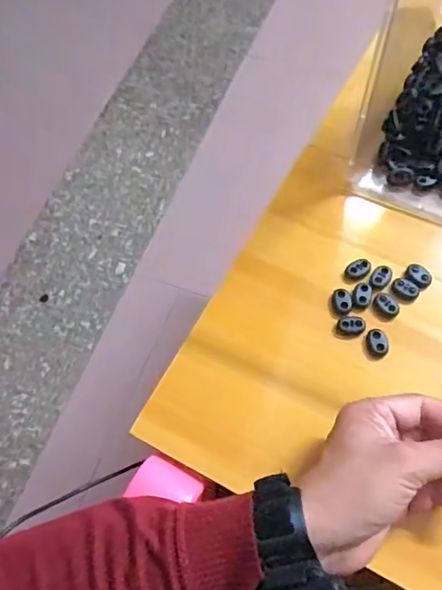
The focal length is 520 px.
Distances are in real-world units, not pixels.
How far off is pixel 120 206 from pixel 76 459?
51.3 cm

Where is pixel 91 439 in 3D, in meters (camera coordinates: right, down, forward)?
(-0.243, 0.274, 0.973)

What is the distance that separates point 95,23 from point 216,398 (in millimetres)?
1322

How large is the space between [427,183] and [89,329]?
693mm

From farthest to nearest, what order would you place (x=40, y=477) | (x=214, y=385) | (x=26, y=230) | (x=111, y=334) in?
1. (x=26, y=230)
2. (x=111, y=334)
3. (x=40, y=477)
4. (x=214, y=385)

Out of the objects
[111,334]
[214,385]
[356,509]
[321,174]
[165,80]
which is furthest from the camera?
[165,80]

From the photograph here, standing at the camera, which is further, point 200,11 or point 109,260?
point 200,11

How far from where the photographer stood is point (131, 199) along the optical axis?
3.650 ft

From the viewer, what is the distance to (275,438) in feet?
1.27

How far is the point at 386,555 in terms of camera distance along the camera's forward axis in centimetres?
34.3

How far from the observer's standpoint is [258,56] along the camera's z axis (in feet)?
4.09

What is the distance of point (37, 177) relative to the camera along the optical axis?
1.16 metres

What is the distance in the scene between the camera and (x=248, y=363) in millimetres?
403

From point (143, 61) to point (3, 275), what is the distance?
625 millimetres

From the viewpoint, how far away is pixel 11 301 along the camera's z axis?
3.348 feet

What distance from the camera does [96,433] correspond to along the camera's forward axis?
98.0cm

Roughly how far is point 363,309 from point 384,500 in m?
0.17

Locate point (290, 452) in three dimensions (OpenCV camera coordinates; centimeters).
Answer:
(5.3, 11.8, 38.3)

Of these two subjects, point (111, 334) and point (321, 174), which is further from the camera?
point (111, 334)

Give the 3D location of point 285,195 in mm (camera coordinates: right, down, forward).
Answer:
(56, -85, 456)

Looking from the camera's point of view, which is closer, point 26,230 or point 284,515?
point 284,515

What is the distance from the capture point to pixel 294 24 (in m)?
1.25

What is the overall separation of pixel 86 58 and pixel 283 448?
4.228ft
